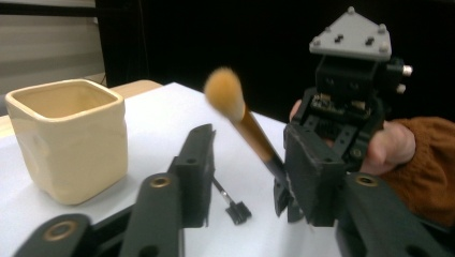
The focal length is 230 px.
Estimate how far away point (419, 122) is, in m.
0.251
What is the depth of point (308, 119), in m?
0.206
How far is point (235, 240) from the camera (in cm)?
25.0
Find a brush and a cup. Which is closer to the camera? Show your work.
Brush: pixel (223, 93), depth ≈ 5.6 cm
Cup: pixel (63, 168), depth ≈ 21.8 cm
Compare the depths: 5.6 < 21.8
Answer: brush
